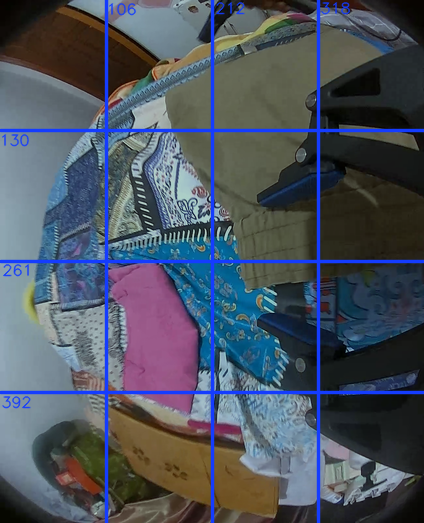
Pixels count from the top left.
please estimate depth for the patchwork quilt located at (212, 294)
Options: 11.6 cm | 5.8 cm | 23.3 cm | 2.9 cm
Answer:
23.3 cm
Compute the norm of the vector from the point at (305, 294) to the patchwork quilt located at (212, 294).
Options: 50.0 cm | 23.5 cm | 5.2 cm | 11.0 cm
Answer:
11.0 cm
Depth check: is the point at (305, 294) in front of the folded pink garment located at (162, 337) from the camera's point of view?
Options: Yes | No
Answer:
Yes
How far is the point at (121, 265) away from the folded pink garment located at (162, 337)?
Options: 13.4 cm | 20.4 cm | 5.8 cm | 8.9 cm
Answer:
13.4 cm
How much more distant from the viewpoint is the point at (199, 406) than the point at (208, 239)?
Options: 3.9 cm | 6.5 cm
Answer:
3.9 cm
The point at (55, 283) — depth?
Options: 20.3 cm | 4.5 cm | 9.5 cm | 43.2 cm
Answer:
43.2 cm
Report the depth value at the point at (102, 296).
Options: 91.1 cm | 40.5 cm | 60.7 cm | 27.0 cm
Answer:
40.5 cm
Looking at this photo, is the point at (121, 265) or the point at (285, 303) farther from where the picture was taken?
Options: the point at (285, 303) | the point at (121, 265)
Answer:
the point at (121, 265)
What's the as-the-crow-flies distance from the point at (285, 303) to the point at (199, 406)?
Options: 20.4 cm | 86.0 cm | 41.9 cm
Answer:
20.4 cm
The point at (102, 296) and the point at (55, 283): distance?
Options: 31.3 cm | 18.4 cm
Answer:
18.4 cm
